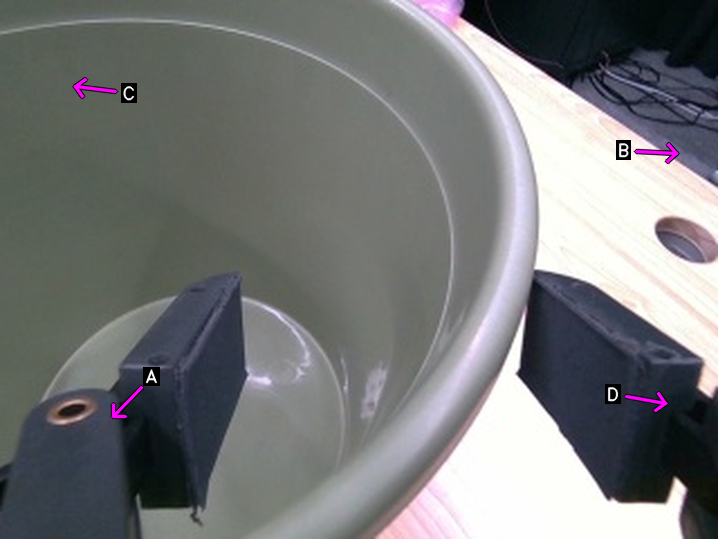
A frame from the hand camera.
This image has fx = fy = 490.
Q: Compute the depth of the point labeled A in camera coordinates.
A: Around 0.058 m
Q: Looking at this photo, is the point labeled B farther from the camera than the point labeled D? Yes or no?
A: Yes
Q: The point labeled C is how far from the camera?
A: Around 0.179 m
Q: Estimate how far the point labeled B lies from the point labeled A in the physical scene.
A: Around 1.913 m
